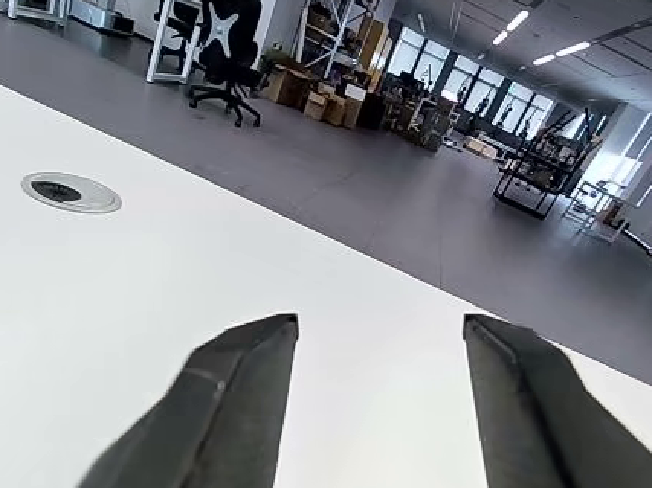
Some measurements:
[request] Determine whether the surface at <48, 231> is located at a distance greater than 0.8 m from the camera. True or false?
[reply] false
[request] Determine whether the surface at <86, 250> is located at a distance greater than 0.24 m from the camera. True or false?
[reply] true
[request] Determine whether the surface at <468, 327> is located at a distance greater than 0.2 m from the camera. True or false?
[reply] false
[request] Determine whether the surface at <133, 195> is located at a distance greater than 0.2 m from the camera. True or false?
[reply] true
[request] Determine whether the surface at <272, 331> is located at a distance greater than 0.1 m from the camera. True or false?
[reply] false
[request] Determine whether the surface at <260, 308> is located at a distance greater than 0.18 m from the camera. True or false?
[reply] true
